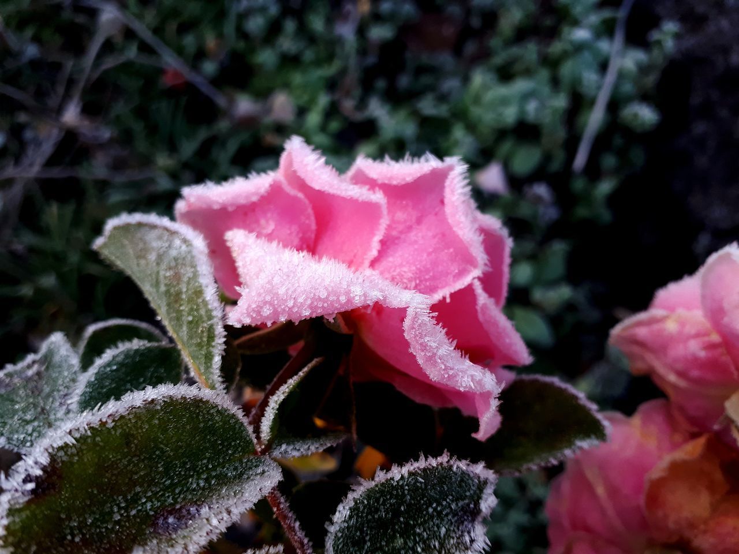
measured depth of the green leaf at (173, 284) - 13.0 centimetres
